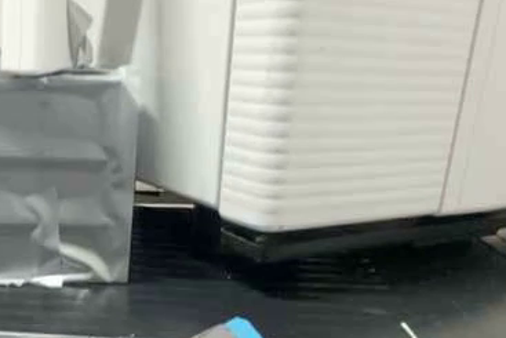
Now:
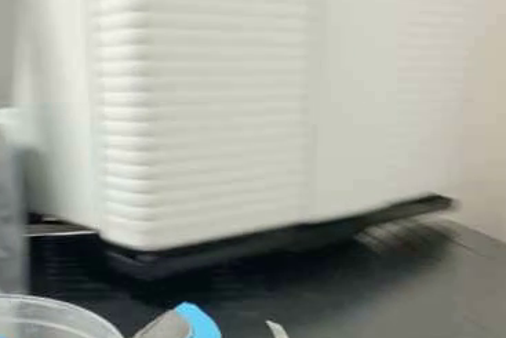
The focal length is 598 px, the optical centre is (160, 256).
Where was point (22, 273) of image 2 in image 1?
[128, 244]
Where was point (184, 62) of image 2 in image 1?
[333, 26]
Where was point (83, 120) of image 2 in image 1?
[207, 85]
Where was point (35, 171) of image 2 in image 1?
[148, 138]
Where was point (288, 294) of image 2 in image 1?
[413, 293]
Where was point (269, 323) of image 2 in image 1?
[402, 323]
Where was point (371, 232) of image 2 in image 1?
[499, 232]
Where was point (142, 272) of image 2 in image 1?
[257, 254]
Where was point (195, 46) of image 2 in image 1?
[348, 8]
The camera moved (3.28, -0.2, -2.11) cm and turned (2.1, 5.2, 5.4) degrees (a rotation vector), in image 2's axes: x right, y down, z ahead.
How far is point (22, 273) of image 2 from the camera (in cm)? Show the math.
In image 1: (128, 244)
Lens distortion: small
Corrected for the turn = (128, 244) rotated by (-2.1, -5.2, -5.4) degrees = (73, 272)
Disparity in x = 73 − 22 = 51 px
Pixels from centre = 73 − 160 = -87 px
Depth = (focal length × move right − pixels from centre × move ahead) / disparity = (598 × 3.28 − (-87) × (-2.11)) / 51 = (1961.44 − 183.57) / 51 = 1777.87 / 51 = 34.9 cm
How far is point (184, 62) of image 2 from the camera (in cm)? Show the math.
In image 1: (333, 26)
Lens distortion: small
Corrected for the turn = (333, 26) rotated by (-2.1, -5.2, -5.4) degrees = (253, 43)
Disparity in x = 253 − 184 = 69 px
Pixels from centre = 253 − 160 = 93 px
Depth = (focal length × move right − pixels from centre × move ahead) / disparity = (598 × 3.28 − 93 × (-2.11)) / 69 = (1961.44 − (-196.23)) / 69 = 2157.67 / 69 = 31.3 cm
